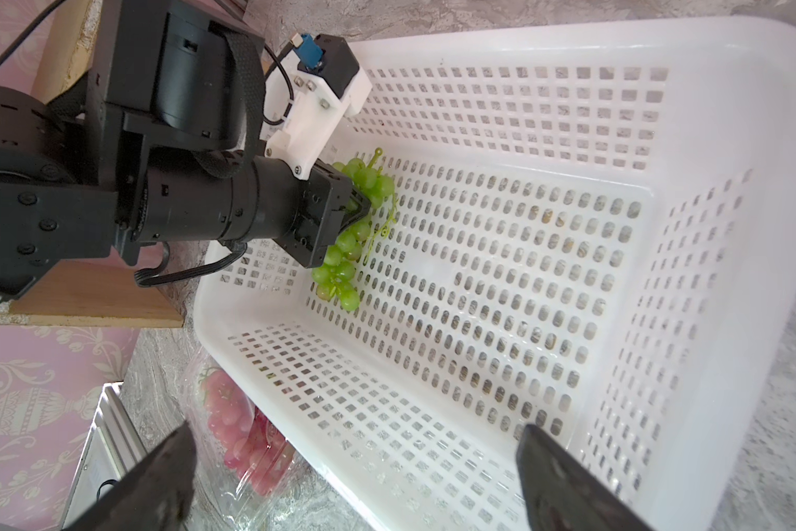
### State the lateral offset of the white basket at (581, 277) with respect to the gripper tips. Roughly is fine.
Right: 16 cm

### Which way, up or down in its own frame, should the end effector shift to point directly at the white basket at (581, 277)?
Down

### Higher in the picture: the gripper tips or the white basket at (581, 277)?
The white basket at (581, 277)

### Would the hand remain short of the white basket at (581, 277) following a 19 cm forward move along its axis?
Nope

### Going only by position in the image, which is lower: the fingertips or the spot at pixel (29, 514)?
The spot at pixel (29, 514)

